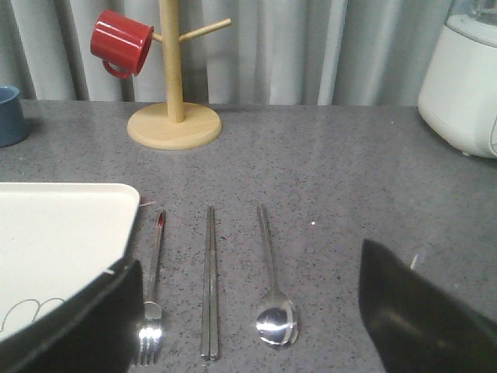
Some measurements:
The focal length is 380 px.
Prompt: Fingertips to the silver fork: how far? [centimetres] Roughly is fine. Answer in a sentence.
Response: It measures 24cm.

